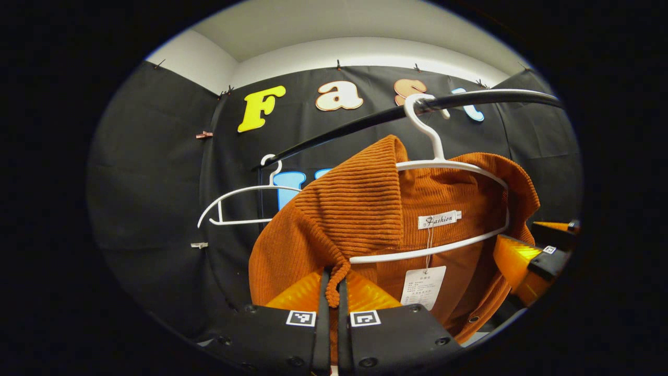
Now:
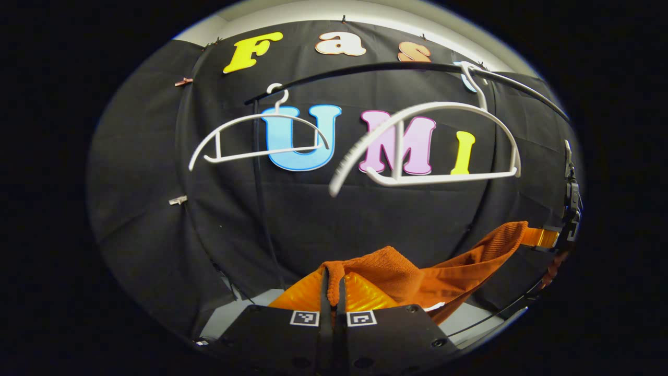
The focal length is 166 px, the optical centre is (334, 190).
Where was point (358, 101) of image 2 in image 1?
hidden
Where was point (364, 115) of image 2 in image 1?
hidden
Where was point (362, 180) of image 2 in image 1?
hidden
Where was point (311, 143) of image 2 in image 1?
hidden
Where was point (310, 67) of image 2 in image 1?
[313, 125]
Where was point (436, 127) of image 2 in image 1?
hidden
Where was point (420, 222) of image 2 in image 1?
hidden
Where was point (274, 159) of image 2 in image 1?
hidden
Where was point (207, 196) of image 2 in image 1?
[227, 247]
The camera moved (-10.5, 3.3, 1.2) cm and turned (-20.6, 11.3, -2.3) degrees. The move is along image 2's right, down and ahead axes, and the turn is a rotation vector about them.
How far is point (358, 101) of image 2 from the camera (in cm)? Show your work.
In image 1: hidden, so can't triangulate
Depth ~ 59.4 cm
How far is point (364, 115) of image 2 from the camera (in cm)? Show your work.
In image 1: hidden, so can't triangulate
Depth ~ 61.2 cm
